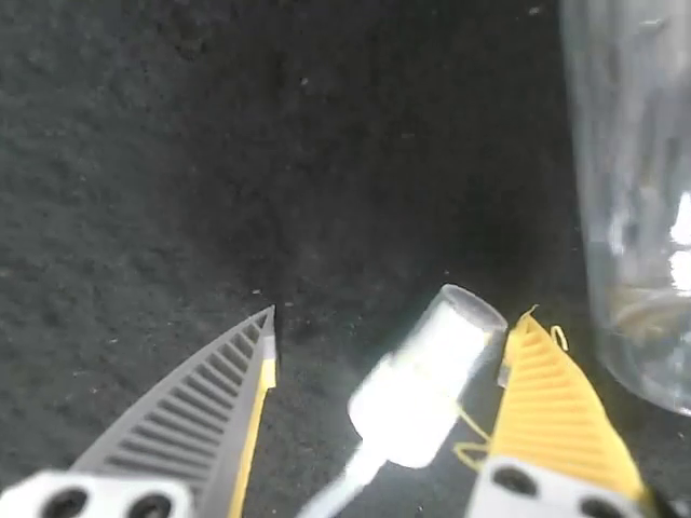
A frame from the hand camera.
Input: Which is the far one, point (448,460) or point (571,296)?
Output: point (448,460)
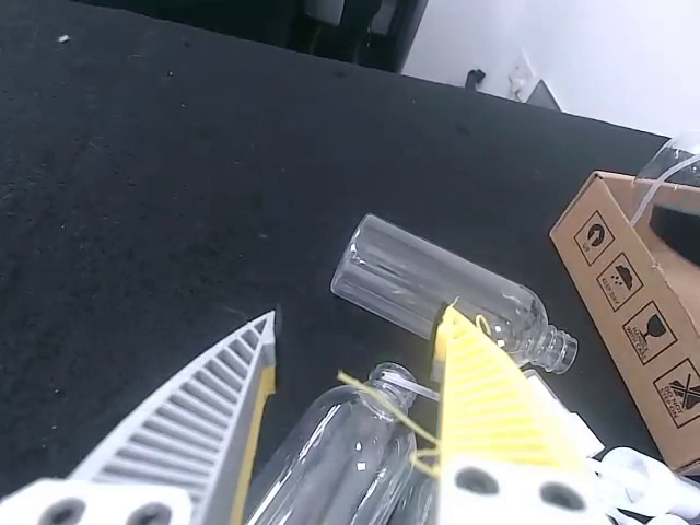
Input: Which is the far one, point (255,349) or point (95,164)?
Output: point (95,164)
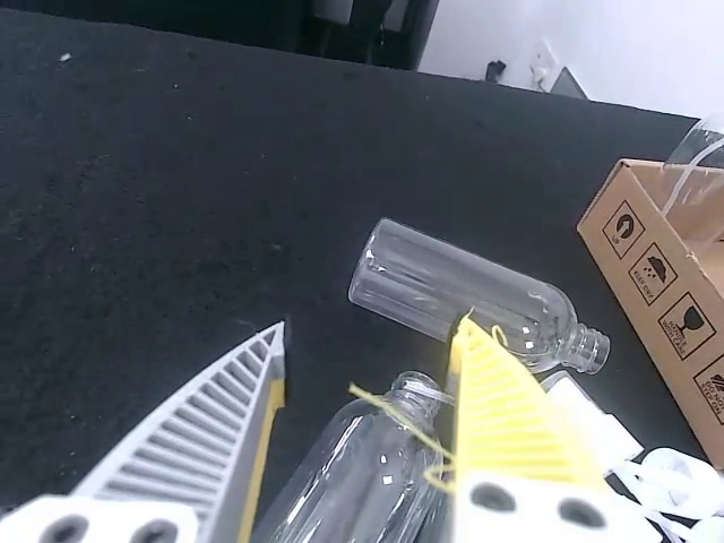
Input: Which is the far one, point (584,501) or point (353,178)?
Output: point (353,178)
